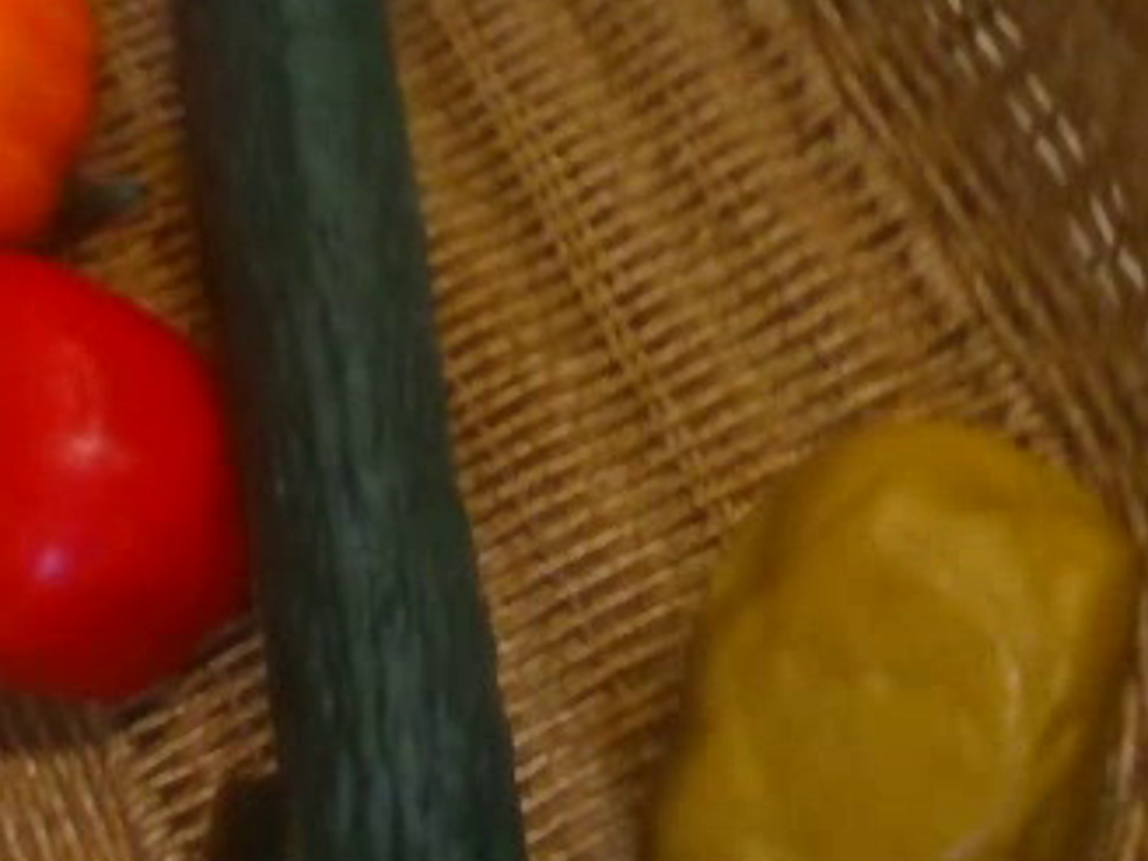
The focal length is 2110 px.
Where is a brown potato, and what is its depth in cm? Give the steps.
Location: (897, 729)
Endpoints: (685, 696), (1100, 800)
Size in the image = sqrt((1100 - 685)^2 + (800 - 696)^2) = 428 px
True size ≈ 5.6 cm
Distance from the camera = focal length * true size / size in the image = 2110 * 5.6 / 428 = 27.6 cm
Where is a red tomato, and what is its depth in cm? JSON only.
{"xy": [15, 477], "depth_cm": 32.8}
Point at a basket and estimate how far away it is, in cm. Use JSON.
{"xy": [831, 47], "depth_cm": 35.7}
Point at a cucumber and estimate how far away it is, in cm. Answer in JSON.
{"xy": [341, 432], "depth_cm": 32.6}
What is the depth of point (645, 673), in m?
0.350
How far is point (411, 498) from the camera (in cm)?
32.3
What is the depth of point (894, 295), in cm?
34.8
